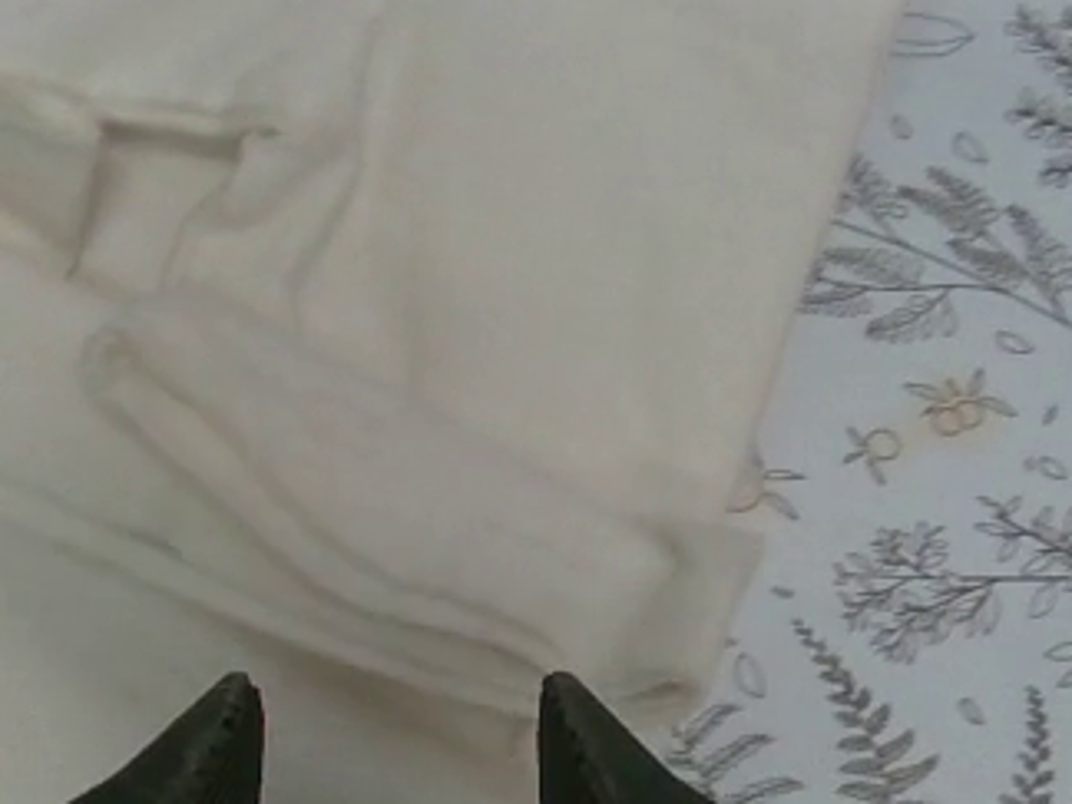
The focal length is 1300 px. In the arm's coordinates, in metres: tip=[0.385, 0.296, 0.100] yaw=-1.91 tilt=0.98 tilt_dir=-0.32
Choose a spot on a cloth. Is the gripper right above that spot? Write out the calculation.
Cloth: at (441, 57)
Spot straight below the gripper: (420, 691)
Error right in the image ≈ 0.004 m
Error up in the image ≈ 0.117 m
Image right, in the arm's axes = (cos(yaw), sin(yaw)) = (cos(-1.91), sin(-1.91)) = (-0.333, -0.943)
Image up, in the arm's axes = (-sin(yaw), cos(yaw)) = (0.943, -0.333)
Move = error right × image right + error up × image up = 0.004 × (-0.333, -0.943) + 0.117 × (0.943, -0.333) = (0.109, -0.043) m
Goal = tip + move = (0.385, 0.296) + (0.109, -0.043) = (0.494, 0.253) m
Distance to move = √(0.109² + (-0.043)²) = 0.117 m
Lined up (within 0.02 m)? 0.117 ≥ 0.02, so no
